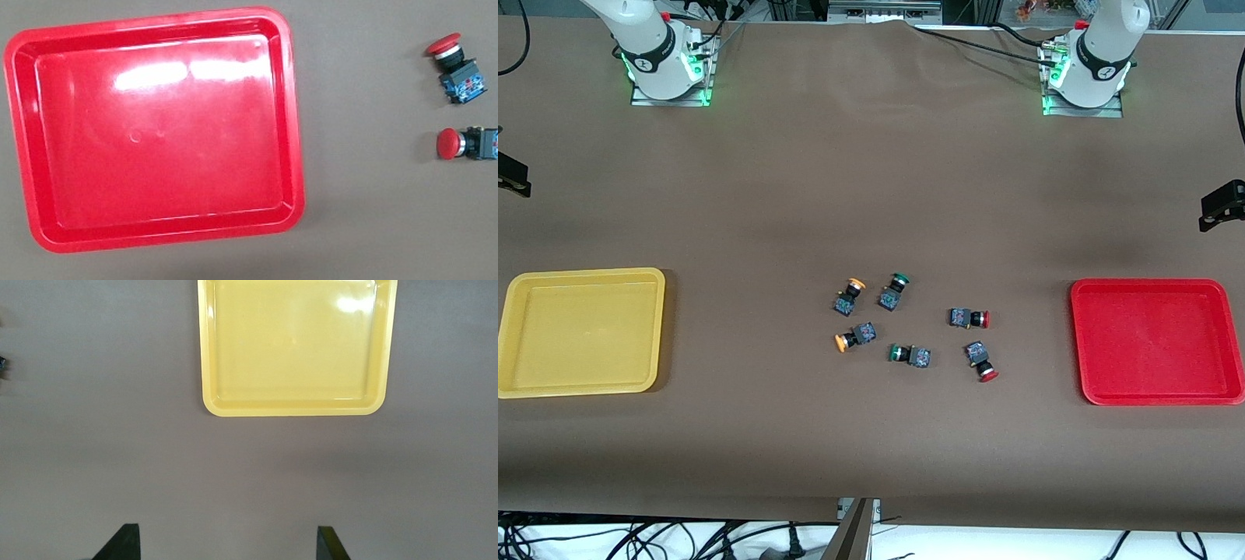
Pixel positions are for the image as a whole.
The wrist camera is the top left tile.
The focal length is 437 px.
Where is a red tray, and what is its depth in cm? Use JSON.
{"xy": [154, 20], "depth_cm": 49.0}
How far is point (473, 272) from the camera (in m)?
0.563
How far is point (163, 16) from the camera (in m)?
0.491
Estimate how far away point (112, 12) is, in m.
0.518
